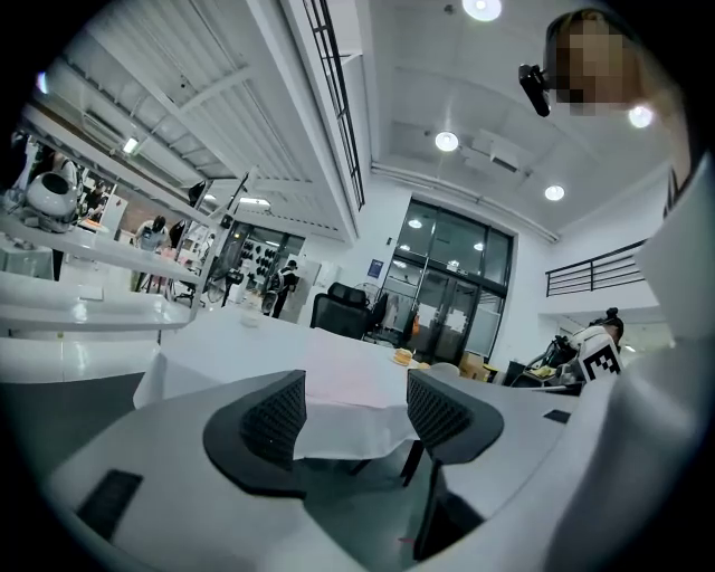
Along the camera's viewing axis, the spot at pixel (272, 247) is 4.82 m out.
The segment joining the spot at pixel (502, 336) and the spot at pixel (369, 266) has a length of 4.18 m.
Along the camera's viewing axis, the spot at pixel (402, 389) is 0.57 m out.
As far as I can tell, the spot at pixel (502, 336) is 3.67 m from the camera.
The camera is separated from the spot at pixel (396, 237) by 4.37 m.
In camera coordinates, the spot at pixel (253, 384) has a depth of 0.06 m.
